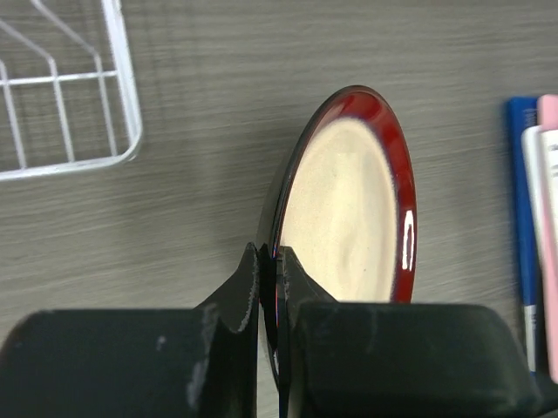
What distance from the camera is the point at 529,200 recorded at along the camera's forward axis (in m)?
0.359

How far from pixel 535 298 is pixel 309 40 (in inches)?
13.85

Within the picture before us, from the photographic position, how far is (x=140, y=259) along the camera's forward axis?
27.2 centimetres

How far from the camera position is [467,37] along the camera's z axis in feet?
1.156

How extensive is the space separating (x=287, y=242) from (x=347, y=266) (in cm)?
6.2

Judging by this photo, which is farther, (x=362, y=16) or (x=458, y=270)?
(x=458, y=270)

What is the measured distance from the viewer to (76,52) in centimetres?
25.9

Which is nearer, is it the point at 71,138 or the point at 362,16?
the point at 71,138

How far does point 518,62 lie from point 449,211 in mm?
186

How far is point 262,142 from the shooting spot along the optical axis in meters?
0.297

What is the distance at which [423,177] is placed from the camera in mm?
340

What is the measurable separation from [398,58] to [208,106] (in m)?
0.191

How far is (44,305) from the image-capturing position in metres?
0.255

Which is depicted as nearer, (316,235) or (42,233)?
(316,235)

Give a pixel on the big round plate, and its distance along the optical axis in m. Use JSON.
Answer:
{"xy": [344, 218], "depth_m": 0.210}

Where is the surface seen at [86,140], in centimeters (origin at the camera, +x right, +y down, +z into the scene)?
(-14.9, -5.4, 26.1)

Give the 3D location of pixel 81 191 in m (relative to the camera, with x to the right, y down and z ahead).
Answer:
(-0.152, -0.015, 0.260)

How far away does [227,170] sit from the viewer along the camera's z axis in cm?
28.9
